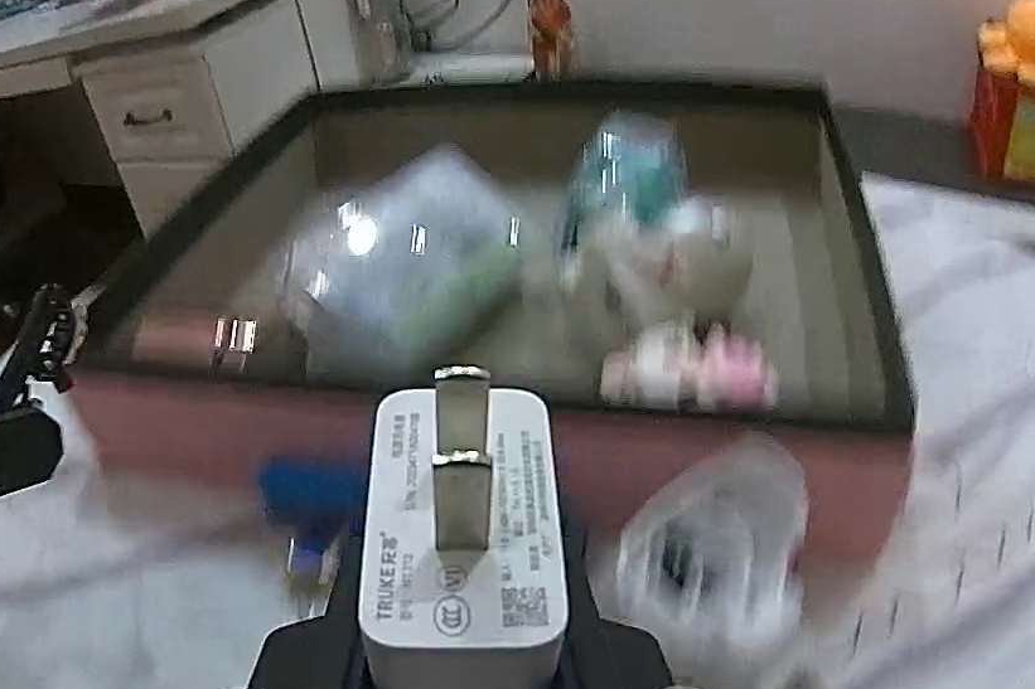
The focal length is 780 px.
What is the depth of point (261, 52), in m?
1.150
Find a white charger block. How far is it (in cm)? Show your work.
Location: (459, 630)
Opposite edges: (361, 584), (565, 584)
Size in pixels = 565 - 361 = 204 px
True size ≈ 2.3 cm
Depth = focal length * true size / size in pixels = 780 * 2.3 / 204 = 8.8 cm
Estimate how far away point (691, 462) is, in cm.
19.4
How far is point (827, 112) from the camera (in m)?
0.317
